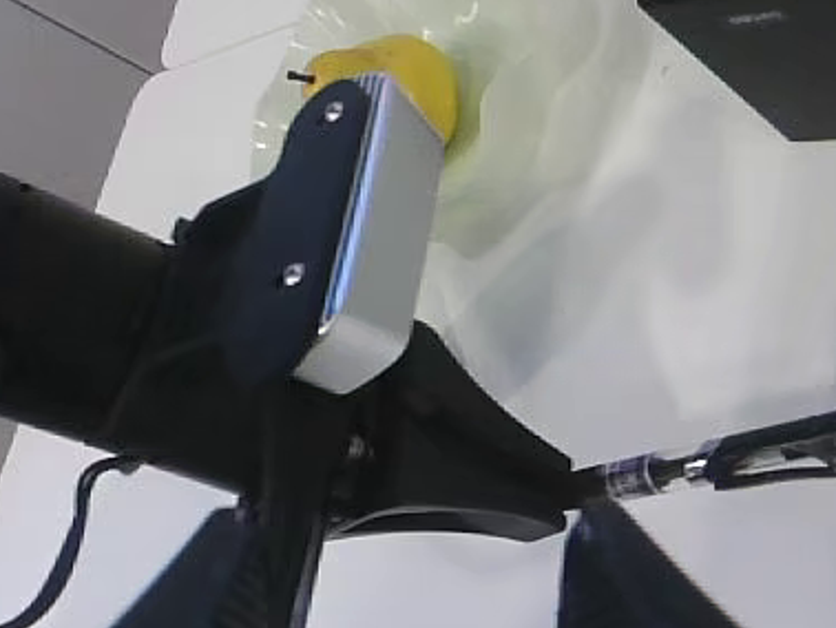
[request] What planar move lines the claw up with the holder at x=830, y=9, no forward motion?
1. left: 13.1 cm / up: 2.0 cm
2. right: 13.1 cm / up: 2.0 cm
[reply] 2.
[request] After going 11 cm forward, am I still short of the holder at x=830, y=9?
1. No
2. Yes
[reply] 2.
